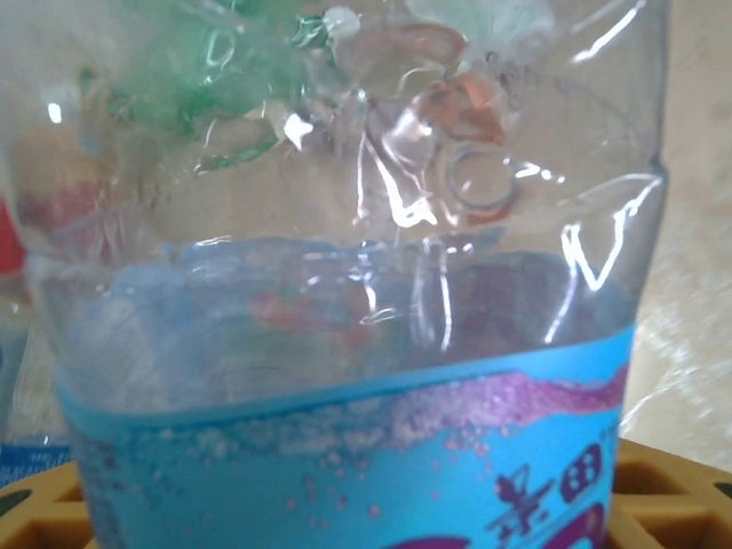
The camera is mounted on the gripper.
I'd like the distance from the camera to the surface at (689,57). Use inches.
roughly 13.1 in
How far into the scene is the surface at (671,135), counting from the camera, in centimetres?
roughly 31.5 cm
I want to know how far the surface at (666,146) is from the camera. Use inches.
roughly 12.3 in
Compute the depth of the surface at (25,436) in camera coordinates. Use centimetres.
roughly 20.6 cm
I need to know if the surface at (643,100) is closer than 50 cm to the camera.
yes
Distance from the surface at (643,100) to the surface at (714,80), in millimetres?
roughly 57 mm
